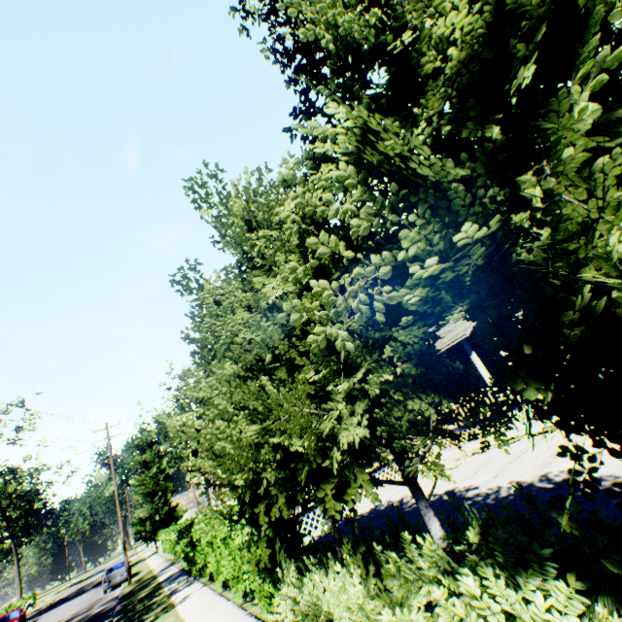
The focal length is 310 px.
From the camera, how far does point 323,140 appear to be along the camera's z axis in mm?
2389

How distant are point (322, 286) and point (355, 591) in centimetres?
453

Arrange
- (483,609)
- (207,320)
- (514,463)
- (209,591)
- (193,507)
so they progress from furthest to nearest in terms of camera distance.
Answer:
1. (193,507)
2. (209,591)
3. (514,463)
4. (207,320)
5. (483,609)

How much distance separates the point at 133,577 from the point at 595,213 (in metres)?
35.7

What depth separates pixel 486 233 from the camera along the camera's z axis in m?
1.34

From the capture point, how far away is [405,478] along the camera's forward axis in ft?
12.5

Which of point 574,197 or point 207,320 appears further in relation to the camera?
point 207,320

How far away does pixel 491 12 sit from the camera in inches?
72.1

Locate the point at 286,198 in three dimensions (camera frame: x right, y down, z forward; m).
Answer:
(-0.29, -1.33, 3.70)

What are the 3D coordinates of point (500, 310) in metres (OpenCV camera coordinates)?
(1.00, 0.00, 1.65)

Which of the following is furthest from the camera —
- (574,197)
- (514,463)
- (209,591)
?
(209,591)

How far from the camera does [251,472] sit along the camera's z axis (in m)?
5.20

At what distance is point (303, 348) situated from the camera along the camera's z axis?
3273 mm

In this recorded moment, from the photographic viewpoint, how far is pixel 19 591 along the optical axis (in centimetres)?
4844

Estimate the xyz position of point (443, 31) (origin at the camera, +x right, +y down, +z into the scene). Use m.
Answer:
(0.65, -1.37, 1.52)

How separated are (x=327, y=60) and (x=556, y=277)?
3467 mm

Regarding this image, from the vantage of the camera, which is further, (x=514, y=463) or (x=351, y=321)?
(x=514, y=463)

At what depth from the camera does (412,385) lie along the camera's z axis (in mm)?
2082

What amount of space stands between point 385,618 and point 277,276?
3881 millimetres

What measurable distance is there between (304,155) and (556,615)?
386 cm

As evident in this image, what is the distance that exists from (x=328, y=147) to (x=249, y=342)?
9.69 feet

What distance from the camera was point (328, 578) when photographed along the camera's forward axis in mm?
5395

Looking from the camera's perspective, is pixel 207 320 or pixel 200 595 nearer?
pixel 207 320
